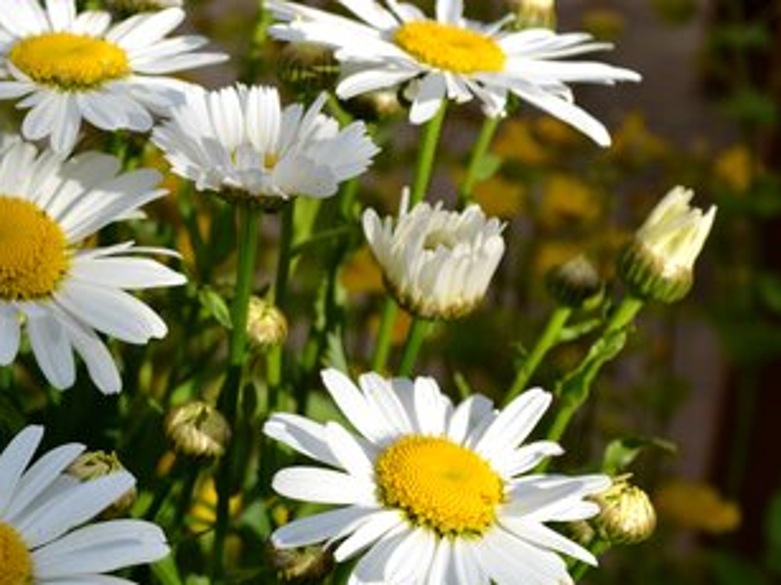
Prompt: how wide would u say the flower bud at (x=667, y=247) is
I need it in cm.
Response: 1.3 cm

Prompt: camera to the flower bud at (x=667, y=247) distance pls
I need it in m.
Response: 0.537 m

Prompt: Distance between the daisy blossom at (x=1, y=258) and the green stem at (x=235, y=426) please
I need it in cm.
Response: 6.2 cm

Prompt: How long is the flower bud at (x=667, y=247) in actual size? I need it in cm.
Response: 2.4 cm

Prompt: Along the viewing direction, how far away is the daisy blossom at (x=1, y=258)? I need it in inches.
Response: 20.0 in

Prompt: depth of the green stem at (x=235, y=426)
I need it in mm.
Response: 535 mm

